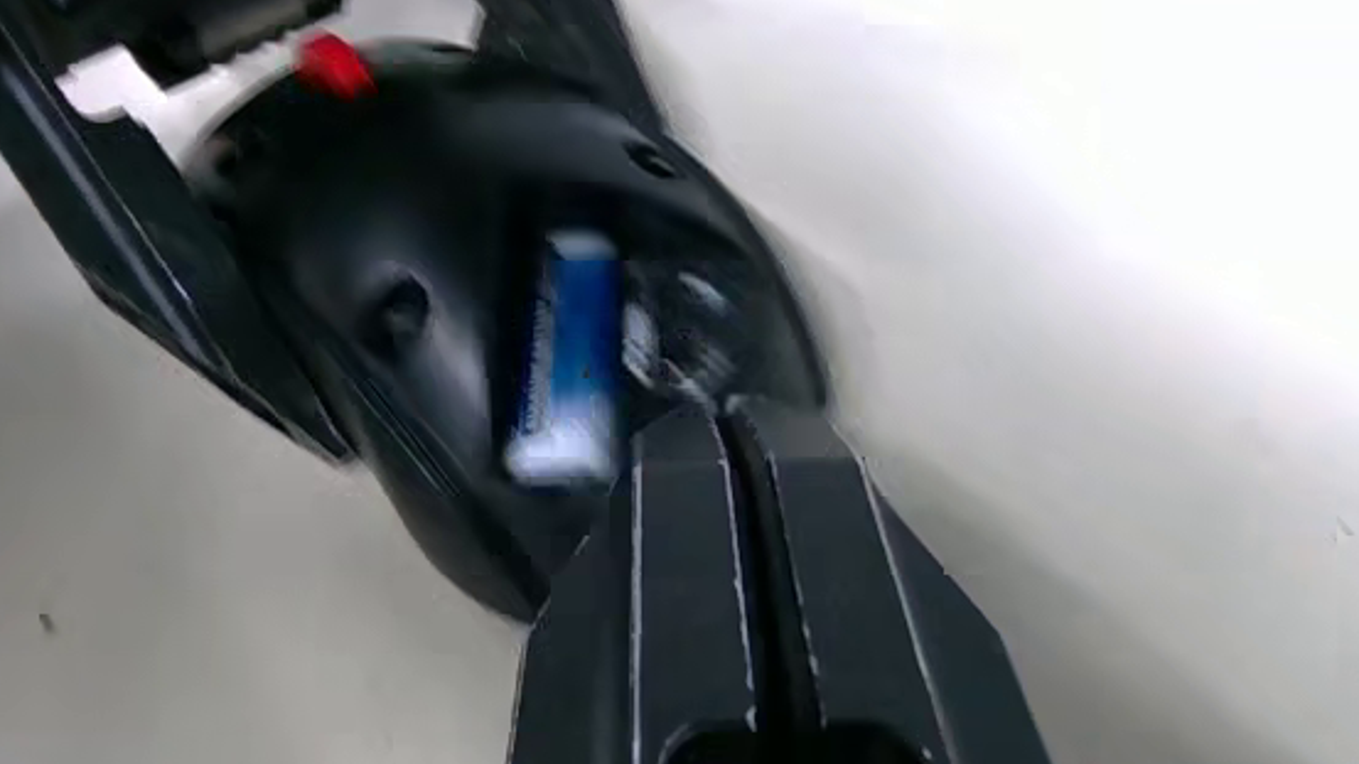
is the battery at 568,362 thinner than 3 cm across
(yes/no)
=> yes
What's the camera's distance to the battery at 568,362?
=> approx. 108 mm
